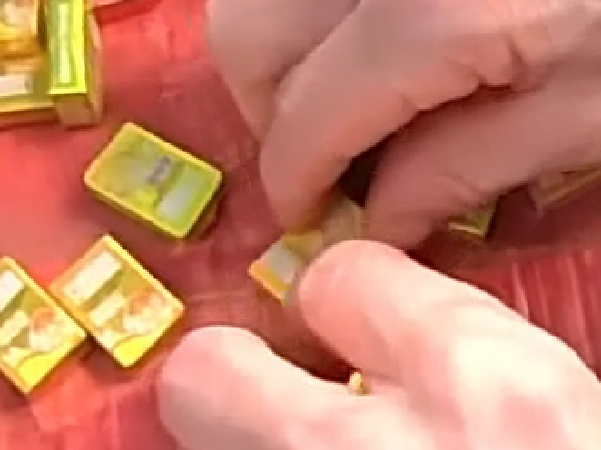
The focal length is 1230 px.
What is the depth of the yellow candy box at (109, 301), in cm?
24.9
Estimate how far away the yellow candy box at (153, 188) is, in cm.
25.9
